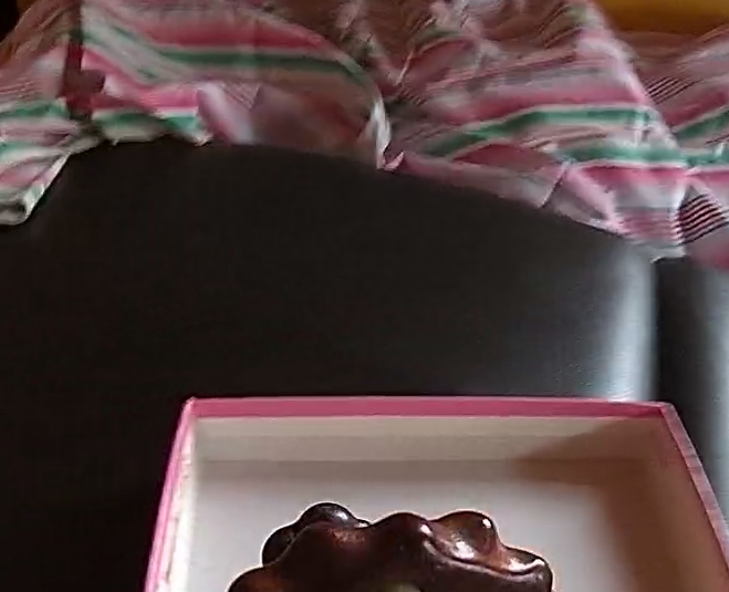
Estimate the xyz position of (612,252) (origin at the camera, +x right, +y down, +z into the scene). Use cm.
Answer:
(15.7, -3.2, 41.6)

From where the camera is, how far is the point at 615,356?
33.4 cm

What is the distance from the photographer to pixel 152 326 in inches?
13.05

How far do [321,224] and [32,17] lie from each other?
44.1 centimetres

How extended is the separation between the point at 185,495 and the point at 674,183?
493 millimetres

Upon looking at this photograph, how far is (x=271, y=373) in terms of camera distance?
1.014 ft

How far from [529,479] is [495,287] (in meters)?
0.144

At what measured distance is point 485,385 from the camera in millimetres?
309

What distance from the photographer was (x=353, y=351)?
323 millimetres

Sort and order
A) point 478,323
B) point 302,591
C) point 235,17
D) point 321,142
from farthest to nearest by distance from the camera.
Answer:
point 235,17 → point 321,142 → point 478,323 → point 302,591

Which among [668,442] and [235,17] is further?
[235,17]

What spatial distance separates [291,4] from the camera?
857mm

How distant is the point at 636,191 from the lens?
53.8cm

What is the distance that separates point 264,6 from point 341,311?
0.691 meters

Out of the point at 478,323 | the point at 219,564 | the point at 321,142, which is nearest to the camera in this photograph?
the point at 219,564

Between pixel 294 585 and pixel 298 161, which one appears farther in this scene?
pixel 298 161

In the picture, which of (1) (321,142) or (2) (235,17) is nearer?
(1) (321,142)

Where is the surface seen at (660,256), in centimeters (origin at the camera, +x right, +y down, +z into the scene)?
(19.5, -3.3, 42.4)

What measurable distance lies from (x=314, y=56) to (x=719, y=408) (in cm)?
41.0

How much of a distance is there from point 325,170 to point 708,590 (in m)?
0.363

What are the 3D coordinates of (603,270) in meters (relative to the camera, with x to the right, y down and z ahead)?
(0.144, -0.019, 0.396)

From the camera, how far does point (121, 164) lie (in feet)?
1.568

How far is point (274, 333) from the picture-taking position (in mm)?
331
